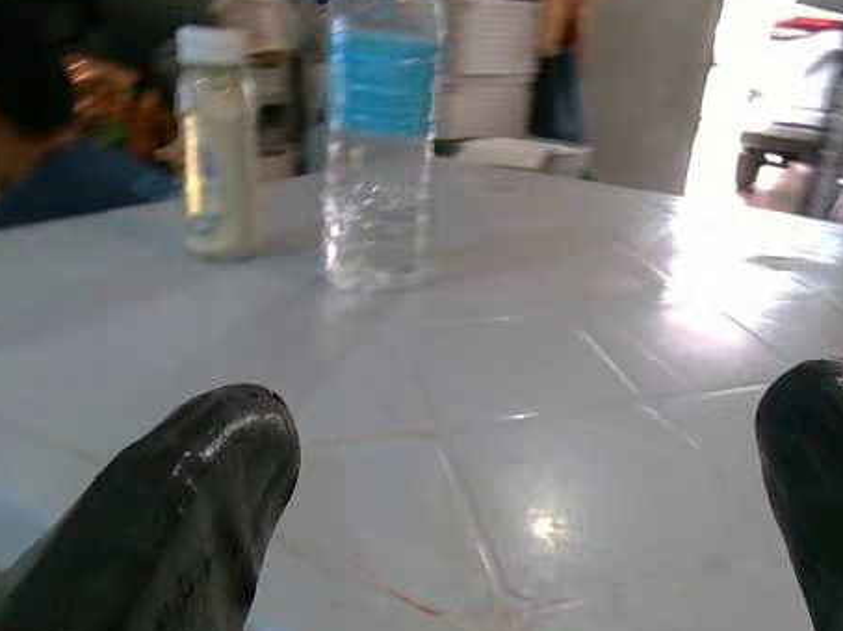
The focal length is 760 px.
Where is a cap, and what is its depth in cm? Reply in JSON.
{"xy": [218, 47], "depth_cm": 45.1}
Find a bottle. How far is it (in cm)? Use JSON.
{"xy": [383, 10], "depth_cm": 39.0}
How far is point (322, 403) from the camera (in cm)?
31.8
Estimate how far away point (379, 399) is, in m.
0.33
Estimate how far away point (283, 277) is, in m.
0.47
